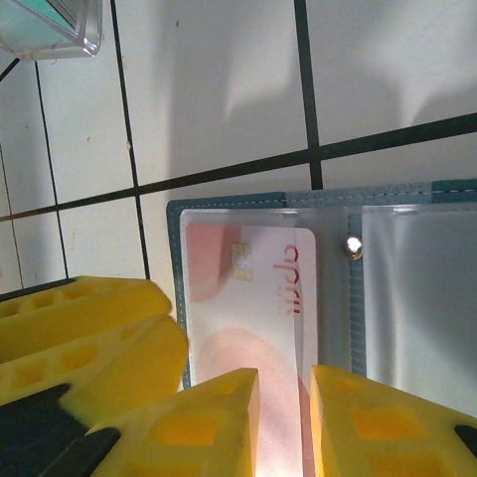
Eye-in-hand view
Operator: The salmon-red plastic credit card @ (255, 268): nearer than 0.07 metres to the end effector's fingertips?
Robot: Yes.
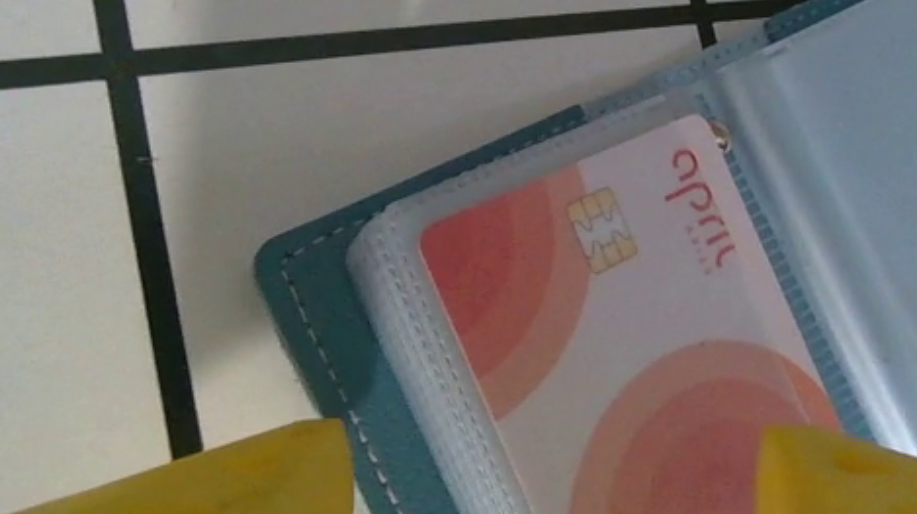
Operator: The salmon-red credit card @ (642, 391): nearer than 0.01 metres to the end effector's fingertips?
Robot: No.
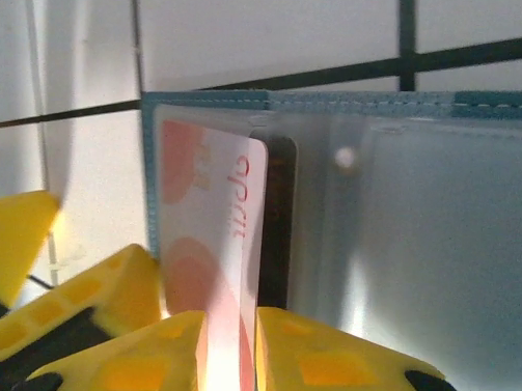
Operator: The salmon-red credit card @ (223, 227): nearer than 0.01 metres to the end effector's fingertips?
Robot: No.
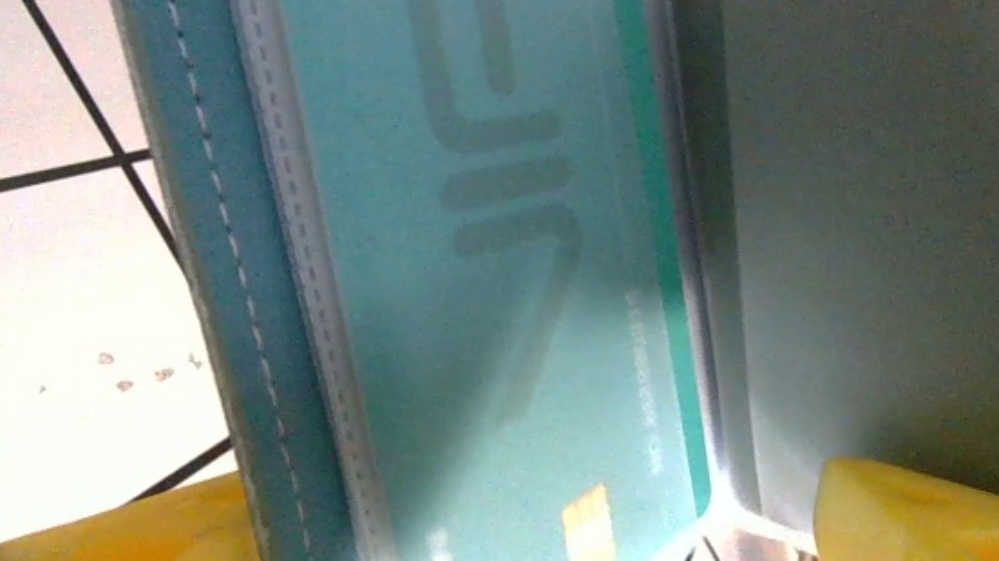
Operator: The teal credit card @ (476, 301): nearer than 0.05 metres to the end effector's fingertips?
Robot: Yes.
